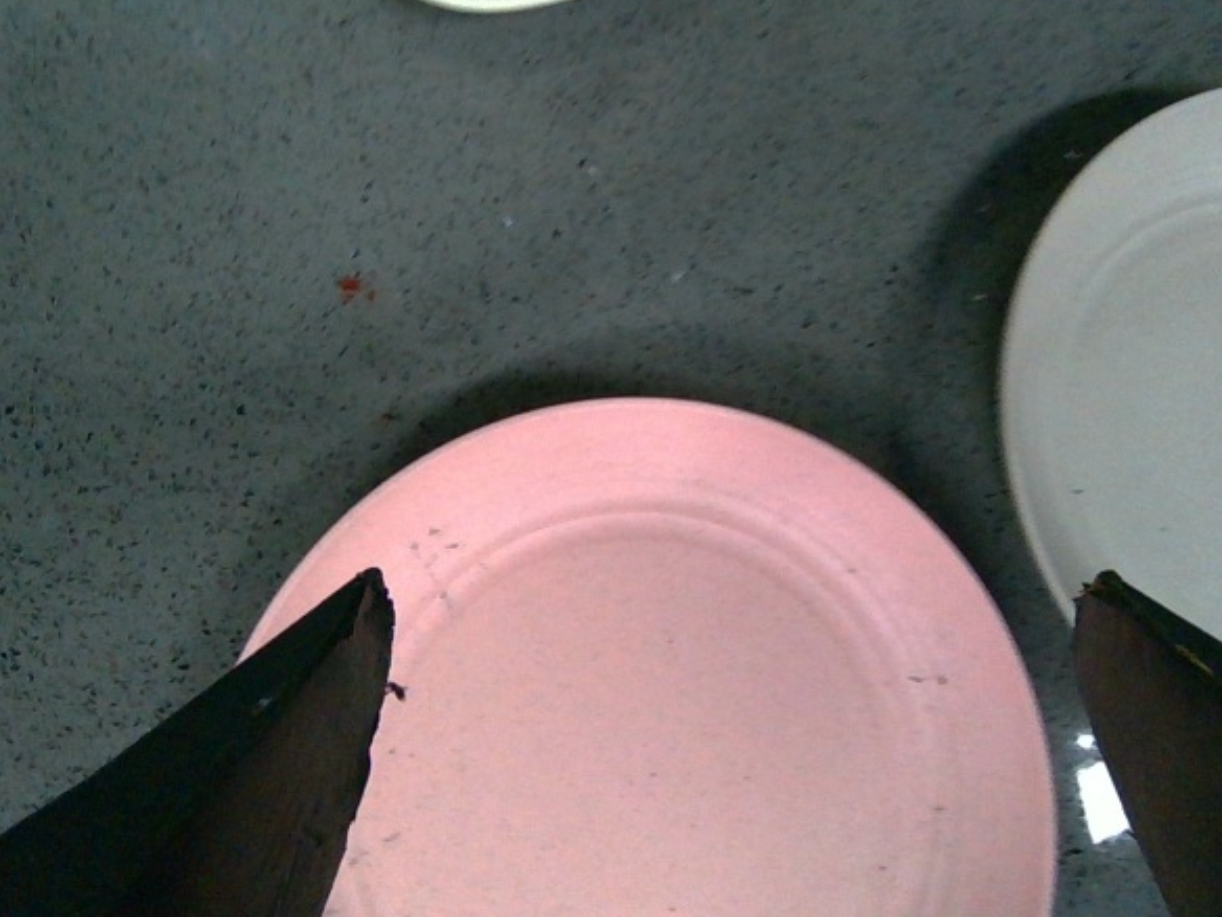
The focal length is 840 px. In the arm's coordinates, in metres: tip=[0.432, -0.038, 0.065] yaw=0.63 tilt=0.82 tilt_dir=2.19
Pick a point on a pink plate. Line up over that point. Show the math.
Pink plate: at (710, 677)
Where the gripper would land: (665, 647)
Error right in the image ~ 0.013 m
Error up in the image ~ -0.008 m
Image right, in the arm's axes = (cos(yaw), sin(yaw)) = (cos(0.63), sin(0.63)) = (0.808, 0.589)
Image up, in the arm's axes = (-sin(yaw), cos(yaw)) = (-0.589, 0.808)
Move = error right * image right + error up * image up = 0.013 * (0.808, 0.589) + (-0.008) * (-0.589, 0.808) = (0.015, 0.001) m
New position = tip + move = (0.432, -0.038) + (0.015, 0.001) = (0.447, -0.037) m
Distance to move = sqrt(0.015**2 + 0.001**2) = 0.015 m
Lined up already (within 0.02 m)? 0.015 < 0.02, so yes
